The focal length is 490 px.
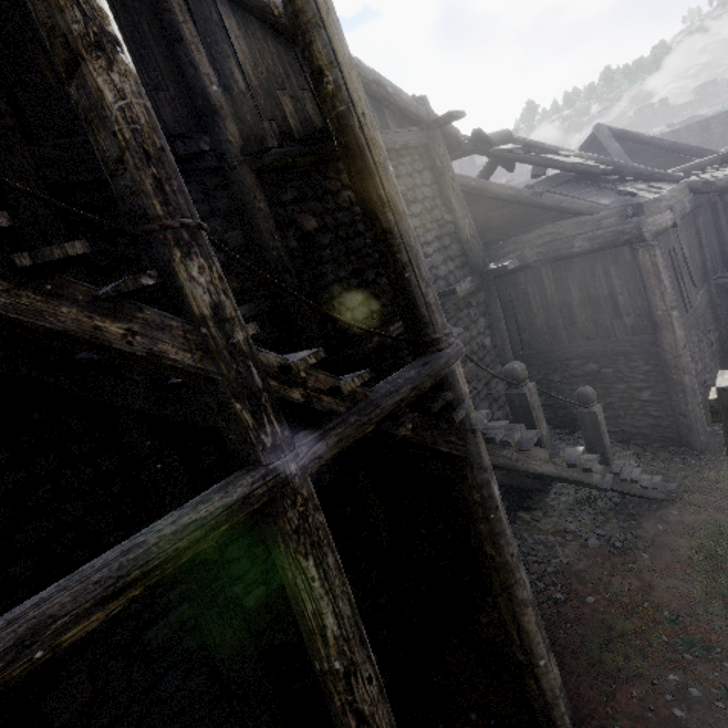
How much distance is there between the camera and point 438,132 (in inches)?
367

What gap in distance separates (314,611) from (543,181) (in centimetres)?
1187

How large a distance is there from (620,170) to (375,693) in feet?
50.7

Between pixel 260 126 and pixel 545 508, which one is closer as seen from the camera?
pixel 260 126

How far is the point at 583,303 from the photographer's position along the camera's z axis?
39.1 ft

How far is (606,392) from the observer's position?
39.9 ft

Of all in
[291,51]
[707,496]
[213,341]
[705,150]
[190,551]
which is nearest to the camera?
[190,551]

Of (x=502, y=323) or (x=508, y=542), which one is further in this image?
(x=502, y=323)

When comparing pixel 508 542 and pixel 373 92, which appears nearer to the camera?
pixel 508 542

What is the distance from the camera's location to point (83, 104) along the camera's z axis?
2.79 m

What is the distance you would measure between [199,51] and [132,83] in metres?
3.57

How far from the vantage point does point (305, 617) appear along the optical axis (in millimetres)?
3413

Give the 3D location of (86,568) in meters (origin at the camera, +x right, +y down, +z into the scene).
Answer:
(-1.46, 1.07, 2.45)

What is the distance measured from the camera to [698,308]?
42.7 ft

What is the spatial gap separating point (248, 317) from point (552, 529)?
24.0ft

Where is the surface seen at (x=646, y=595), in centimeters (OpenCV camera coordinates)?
(436, 362, 792)

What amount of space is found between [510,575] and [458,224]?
258 inches

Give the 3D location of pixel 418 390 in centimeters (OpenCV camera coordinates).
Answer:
(48, 25, 451)

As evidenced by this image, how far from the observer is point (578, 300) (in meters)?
12.0

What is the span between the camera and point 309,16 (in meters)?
4.24

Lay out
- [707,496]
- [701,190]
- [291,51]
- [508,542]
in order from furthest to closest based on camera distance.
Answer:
[701,190]
[707,496]
[291,51]
[508,542]

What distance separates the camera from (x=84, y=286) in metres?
2.60

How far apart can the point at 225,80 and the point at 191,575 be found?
5.92 meters
